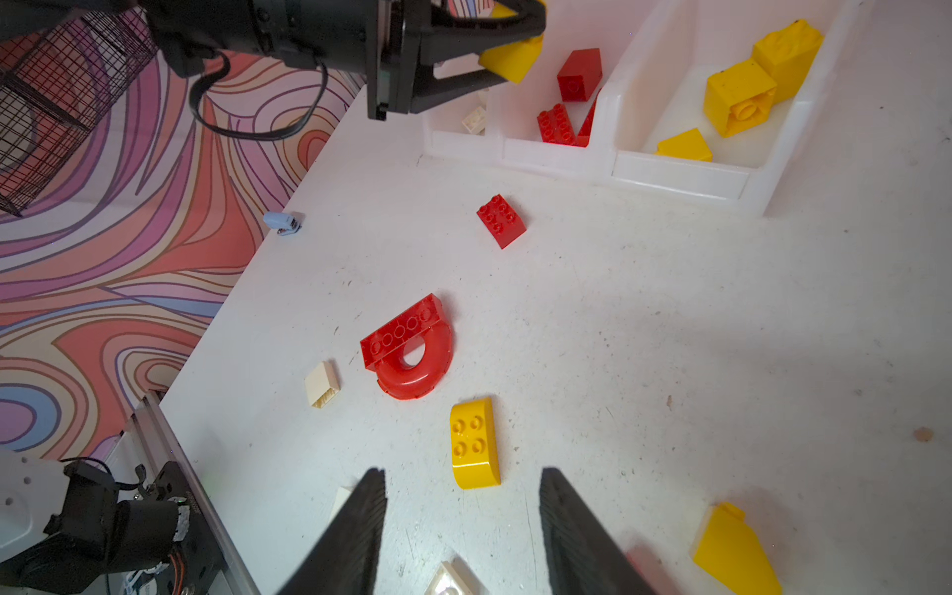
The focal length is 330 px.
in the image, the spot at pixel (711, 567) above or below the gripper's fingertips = below
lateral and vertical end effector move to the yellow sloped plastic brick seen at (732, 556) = 13.5 centimeters right, then 9.4 centimeters down
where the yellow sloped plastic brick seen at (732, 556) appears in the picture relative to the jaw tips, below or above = below
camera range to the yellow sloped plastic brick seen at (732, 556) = 16.6 centimeters
